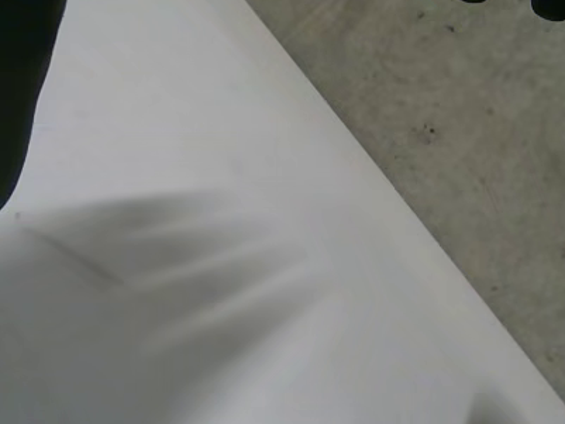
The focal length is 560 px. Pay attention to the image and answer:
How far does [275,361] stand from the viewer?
25.8 cm

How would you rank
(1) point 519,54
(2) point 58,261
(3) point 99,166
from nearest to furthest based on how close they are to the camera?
1. (2) point 58,261
2. (3) point 99,166
3. (1) point 519,54

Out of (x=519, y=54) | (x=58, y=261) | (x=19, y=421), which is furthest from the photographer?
(x=519, y=54)

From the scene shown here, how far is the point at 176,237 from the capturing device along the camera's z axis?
26.3 cm

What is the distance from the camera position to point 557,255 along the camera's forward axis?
603 millimetres

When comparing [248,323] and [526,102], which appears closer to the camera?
[248,323]

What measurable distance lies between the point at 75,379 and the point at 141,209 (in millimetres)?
96

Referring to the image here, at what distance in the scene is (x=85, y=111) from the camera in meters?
0.27

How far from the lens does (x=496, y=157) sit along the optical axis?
618mm

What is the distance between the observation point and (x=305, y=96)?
62.9 cm

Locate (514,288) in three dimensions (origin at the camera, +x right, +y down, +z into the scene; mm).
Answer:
(264, 86, 626)

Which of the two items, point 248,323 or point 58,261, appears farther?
point 248,323

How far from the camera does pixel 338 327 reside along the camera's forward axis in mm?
324

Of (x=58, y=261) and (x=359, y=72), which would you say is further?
(x=359, y=72)

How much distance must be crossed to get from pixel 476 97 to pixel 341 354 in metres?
0.42

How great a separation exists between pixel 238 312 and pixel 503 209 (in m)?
0.45

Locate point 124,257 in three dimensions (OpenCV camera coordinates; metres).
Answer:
(-0.064, 0.018, 0.228)

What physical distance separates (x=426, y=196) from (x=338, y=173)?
0.18 metres

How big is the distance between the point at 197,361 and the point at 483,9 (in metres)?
0.55

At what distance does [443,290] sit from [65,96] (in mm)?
395

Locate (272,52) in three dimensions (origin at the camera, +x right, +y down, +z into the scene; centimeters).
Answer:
(-1.1, -18.6, 64.3)

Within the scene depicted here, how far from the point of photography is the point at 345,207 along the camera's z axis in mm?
476

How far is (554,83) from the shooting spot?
58.4 centimetres
